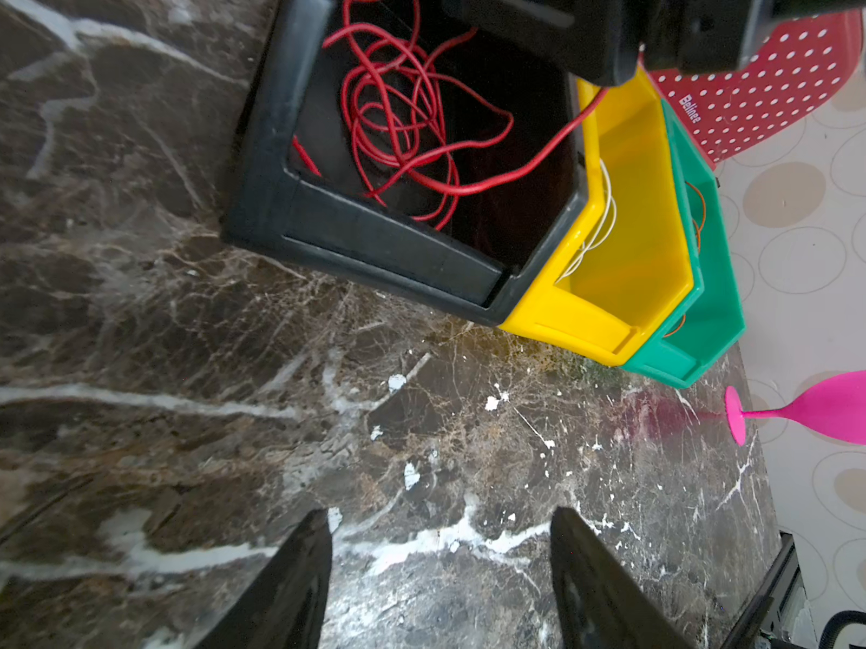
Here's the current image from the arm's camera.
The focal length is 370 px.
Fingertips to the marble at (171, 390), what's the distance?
9.2 cm away.
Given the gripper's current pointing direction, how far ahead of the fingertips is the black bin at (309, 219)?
The black bin at (309, 219): 5.3 cm.
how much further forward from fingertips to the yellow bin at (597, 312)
12.5 cm forward.
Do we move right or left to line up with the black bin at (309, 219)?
Left, judging by the image.
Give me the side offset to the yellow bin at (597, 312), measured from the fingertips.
9.0 cm right, approximately.
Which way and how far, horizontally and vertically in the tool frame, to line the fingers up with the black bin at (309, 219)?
It's 4.1 cm left and 6.4 cm up.
